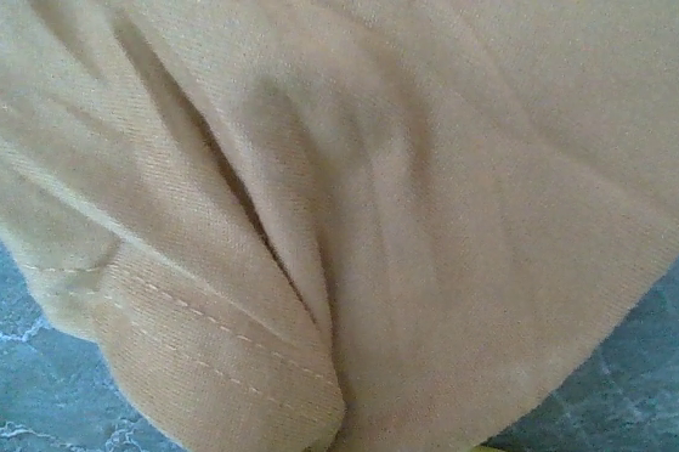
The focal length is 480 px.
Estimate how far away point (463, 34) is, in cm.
6.4
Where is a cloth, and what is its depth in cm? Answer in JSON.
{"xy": [340, 230], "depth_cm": 7.6}
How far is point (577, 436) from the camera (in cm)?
8.2
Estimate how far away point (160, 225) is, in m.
0.074
